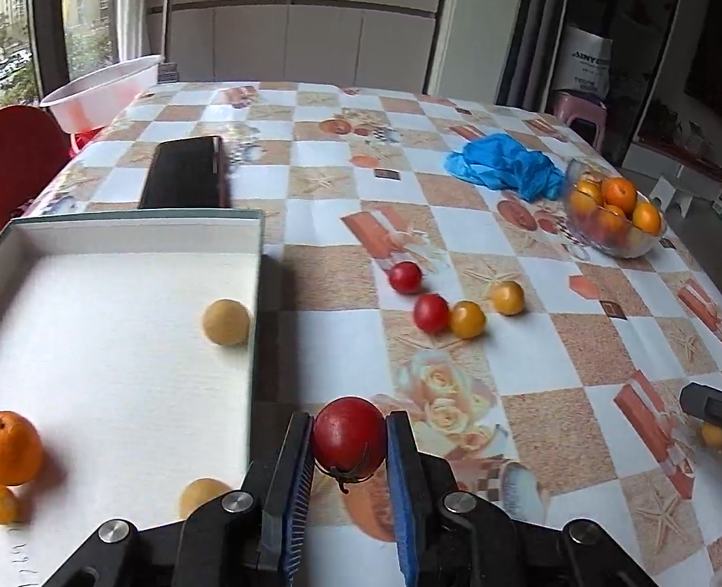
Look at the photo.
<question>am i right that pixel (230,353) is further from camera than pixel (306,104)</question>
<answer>No</answer>
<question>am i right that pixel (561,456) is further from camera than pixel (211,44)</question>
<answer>No</answer>
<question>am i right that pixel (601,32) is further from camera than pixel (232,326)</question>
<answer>Yes</answer>
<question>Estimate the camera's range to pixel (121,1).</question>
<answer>42 inches</answer>
